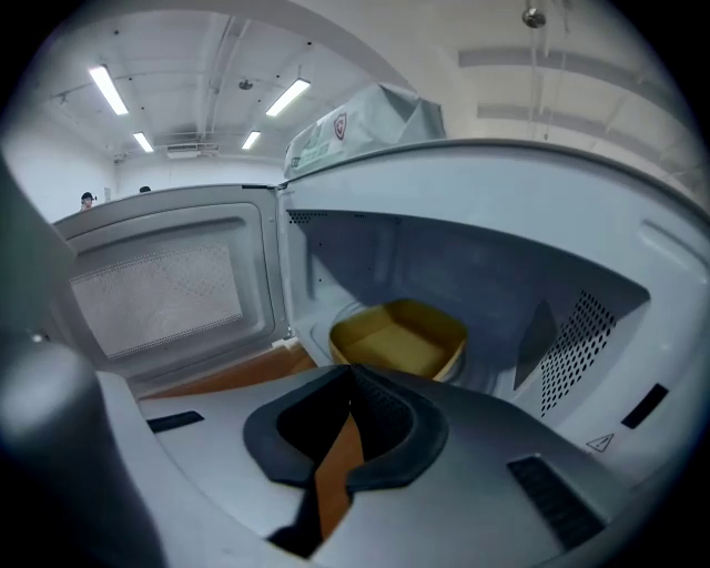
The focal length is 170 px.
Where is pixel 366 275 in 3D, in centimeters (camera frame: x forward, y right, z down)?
(34.2, 2.6, -1.2)

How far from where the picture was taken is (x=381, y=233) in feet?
1.075

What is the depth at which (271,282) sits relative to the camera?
21.5cm

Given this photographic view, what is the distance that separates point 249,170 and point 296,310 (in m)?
5.917

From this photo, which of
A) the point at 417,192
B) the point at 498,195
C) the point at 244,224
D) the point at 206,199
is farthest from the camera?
the point at 244,224

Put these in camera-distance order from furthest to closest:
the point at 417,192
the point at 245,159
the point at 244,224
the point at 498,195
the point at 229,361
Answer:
the point at 245,159 > the point at 229,361 > the point at 244,224 > the point at 417,192 > the point at 498,195

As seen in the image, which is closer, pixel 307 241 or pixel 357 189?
pixel 357 189

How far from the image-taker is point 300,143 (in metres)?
0.137

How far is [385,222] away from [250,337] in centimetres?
31.5

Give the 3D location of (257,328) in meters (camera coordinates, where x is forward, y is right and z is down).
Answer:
(0.223, -0.142, 0.070)

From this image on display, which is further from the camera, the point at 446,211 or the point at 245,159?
the point at 245,159

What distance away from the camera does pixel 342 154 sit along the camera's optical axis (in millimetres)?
99

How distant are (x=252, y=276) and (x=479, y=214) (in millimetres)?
230

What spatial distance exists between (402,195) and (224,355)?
0.282 m

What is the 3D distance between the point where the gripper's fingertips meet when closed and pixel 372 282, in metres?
0.264

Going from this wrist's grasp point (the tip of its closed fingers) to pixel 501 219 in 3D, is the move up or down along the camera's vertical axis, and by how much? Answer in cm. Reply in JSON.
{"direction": "up", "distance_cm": 7.5}

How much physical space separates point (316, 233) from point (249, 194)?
0.101m

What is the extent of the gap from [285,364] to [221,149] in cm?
615.2

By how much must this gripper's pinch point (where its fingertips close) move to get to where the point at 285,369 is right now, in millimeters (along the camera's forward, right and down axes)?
(120, -97, 81)

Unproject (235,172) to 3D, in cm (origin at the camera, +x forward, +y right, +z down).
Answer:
(380.0, -348.3, -322.0)

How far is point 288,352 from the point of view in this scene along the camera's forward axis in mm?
252

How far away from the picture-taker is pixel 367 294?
34.6cm

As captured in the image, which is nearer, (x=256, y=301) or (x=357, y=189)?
(x=357, y=189)

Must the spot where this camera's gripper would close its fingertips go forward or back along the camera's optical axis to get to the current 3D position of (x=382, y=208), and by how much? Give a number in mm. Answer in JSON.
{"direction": "back", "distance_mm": 20}

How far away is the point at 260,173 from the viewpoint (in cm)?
422.9

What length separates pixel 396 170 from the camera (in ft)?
0.235

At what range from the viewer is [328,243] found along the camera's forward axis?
0.253m
